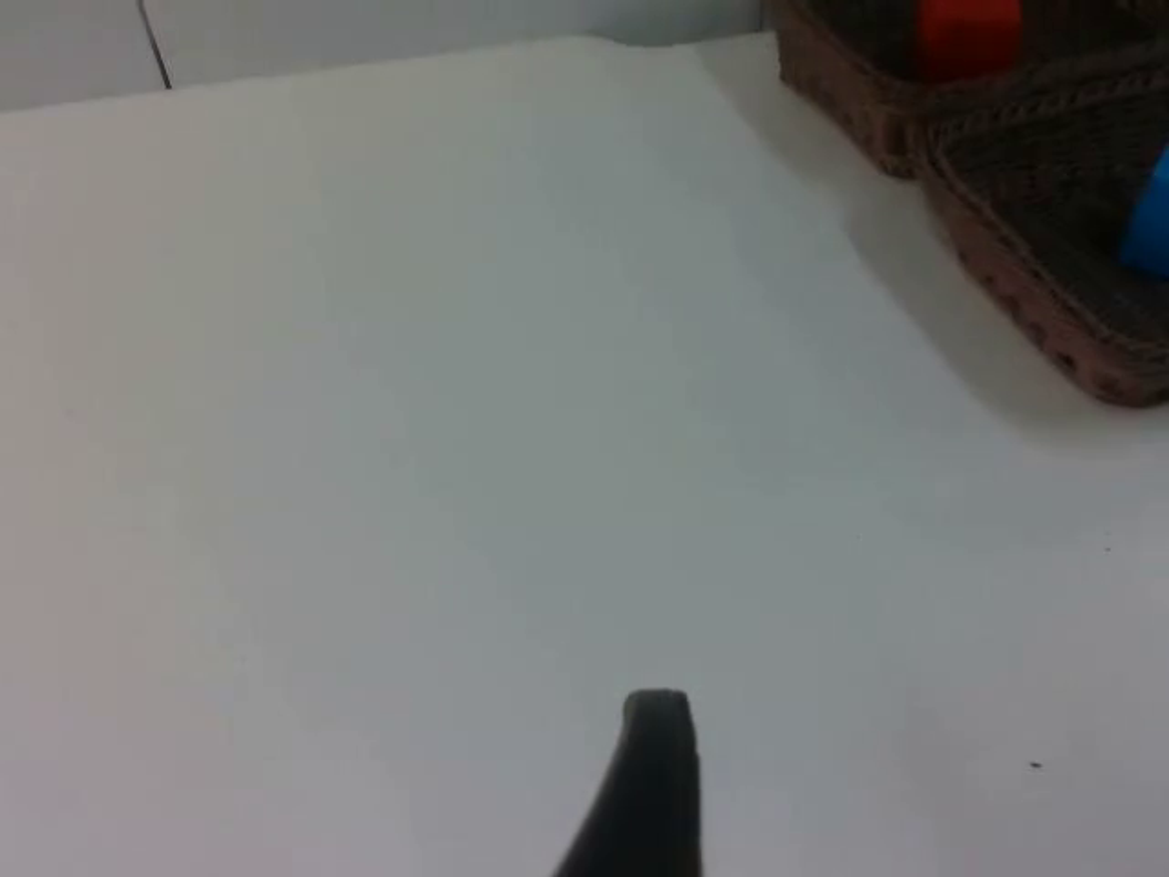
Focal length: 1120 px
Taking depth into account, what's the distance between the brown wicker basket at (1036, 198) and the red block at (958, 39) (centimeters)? 10.6 cm
